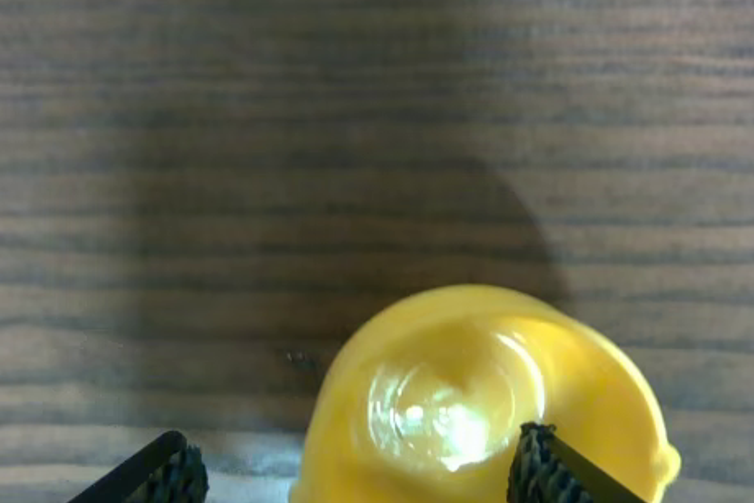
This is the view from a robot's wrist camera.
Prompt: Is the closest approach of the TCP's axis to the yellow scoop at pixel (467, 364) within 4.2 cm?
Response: yes

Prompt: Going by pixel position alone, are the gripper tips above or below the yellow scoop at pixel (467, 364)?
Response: below

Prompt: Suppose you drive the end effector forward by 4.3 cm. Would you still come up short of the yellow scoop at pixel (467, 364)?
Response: no

